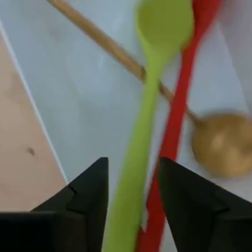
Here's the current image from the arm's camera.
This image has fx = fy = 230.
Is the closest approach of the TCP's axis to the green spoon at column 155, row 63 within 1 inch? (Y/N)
N
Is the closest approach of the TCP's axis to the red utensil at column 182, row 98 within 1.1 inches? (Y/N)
N
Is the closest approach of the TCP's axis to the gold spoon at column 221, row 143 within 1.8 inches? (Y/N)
N
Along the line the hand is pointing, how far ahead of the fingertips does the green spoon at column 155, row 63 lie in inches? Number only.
2.5
